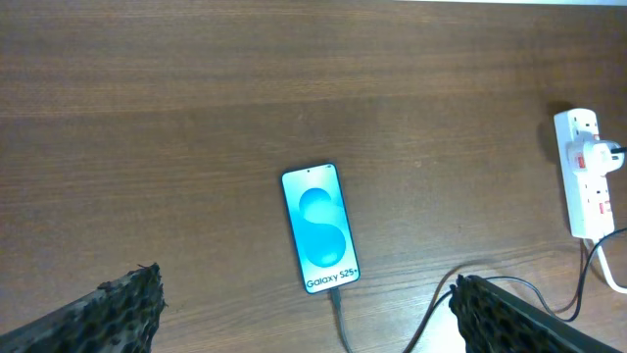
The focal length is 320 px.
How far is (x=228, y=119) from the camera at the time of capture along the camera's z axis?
407 mm

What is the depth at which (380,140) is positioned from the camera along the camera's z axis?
45.3 cm

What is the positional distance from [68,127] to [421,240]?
0.470 meters

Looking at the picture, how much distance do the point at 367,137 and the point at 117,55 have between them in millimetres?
335

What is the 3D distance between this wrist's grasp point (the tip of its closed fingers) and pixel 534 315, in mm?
56

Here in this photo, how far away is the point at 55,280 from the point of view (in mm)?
348

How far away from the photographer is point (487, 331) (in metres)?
0.081

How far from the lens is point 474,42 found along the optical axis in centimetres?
50.6

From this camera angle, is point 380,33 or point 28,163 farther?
point 380,33

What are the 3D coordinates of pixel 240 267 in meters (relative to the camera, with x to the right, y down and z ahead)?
(-0.091, 0.111, 0.393)

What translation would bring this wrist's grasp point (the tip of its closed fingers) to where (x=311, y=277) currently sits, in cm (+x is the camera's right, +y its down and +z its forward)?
(-0.3, 9.2, 30.8)

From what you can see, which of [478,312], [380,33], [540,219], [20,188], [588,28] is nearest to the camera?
[478,312]

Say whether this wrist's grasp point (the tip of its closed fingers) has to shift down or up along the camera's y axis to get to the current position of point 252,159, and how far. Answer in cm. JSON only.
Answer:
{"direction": "up", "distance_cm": 5.7}

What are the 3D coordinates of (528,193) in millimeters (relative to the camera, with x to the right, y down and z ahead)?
(342, 25, 503)

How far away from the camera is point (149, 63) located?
1.283ft

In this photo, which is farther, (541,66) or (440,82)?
(541,66)

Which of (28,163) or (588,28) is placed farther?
(588,28)

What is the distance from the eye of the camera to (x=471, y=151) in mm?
486

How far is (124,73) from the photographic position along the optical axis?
38.4 cm

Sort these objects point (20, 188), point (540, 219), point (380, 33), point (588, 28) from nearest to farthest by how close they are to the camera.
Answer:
1. point (20, 188)
2. point (380, 33)
3. point (540, 219)
4. point (588, 28)

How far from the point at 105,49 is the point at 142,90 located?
6.5 cm

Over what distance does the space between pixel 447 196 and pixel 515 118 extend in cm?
18.5

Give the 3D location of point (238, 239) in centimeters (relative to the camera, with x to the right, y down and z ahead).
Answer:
(-9.4, 7.7, 39.6)

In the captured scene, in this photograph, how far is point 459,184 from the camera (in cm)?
47.5

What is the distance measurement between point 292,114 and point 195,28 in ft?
0.541

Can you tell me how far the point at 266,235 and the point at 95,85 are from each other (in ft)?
0.895

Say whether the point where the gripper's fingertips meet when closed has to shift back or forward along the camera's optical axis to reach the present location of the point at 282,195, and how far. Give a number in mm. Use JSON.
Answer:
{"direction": "forward", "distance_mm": 318}
